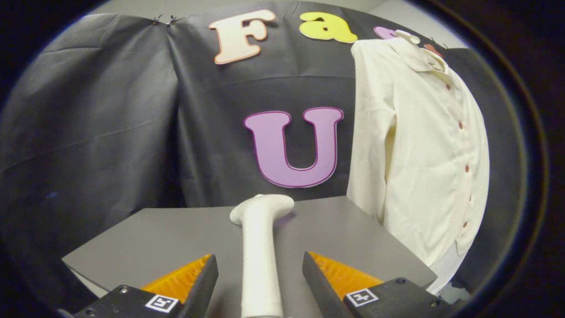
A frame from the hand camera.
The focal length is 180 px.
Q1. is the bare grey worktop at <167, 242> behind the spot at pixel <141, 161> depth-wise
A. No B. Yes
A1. A. No

